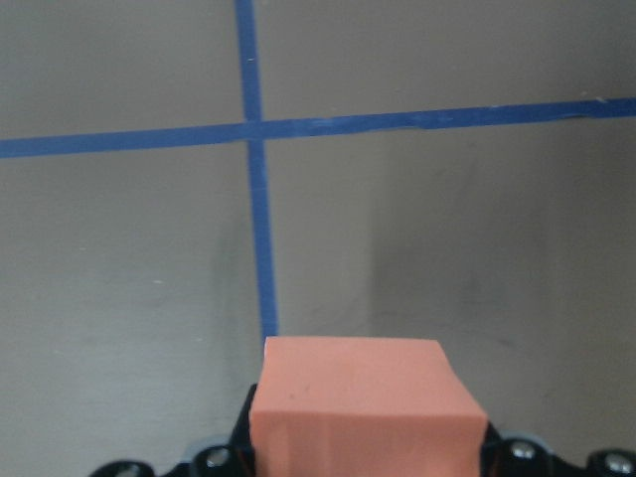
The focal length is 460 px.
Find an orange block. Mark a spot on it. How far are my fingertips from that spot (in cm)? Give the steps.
Where the fingertips would meet: pixel (354, 406), depth ≈ 16.0 cm
Orange block: pixel (345, 406), depth ≈ 11.9 cm
Ahead = object depth − fingertip depth = 11.9 − 16.0 = -4.1 cm
Right of the fingertips ≈ -0.5 cm
Down from the fingertips ≈ -1.5 cm
Distance = √(ahead² + right² + down²) = √((-4.1)² + (-0.5)² + (-1.5)²) = 4.4 cm
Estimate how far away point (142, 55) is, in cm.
25.0
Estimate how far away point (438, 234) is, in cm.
25.3
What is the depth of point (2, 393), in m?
0.265
